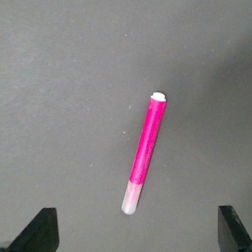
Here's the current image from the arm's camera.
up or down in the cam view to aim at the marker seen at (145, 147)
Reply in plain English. In the picture, up.
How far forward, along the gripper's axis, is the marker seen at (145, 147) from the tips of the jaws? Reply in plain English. 12.7 cm from the fingertips.
